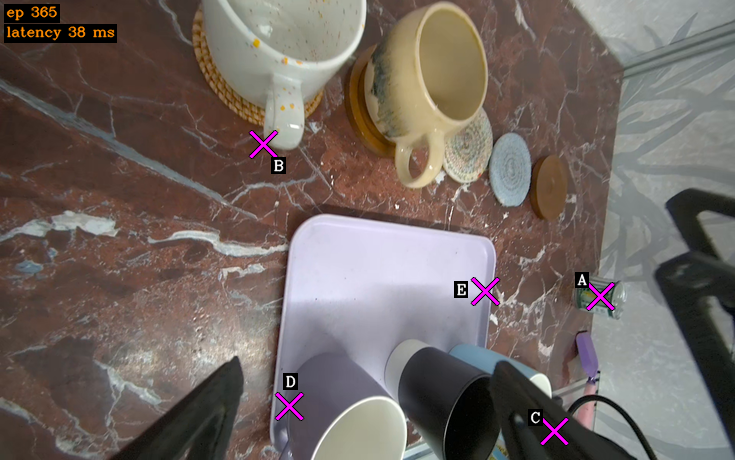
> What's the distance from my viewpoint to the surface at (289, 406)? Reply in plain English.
I'd say 23.0 cm.
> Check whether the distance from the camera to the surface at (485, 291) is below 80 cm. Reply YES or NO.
YES.
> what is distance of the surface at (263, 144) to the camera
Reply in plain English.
It's roughly 22.9 cm from the lens.
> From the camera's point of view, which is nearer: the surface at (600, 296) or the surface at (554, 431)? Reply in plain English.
The surface at (554, 431) sits closer.
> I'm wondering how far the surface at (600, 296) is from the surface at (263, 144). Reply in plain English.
About 67.5 cm apart.
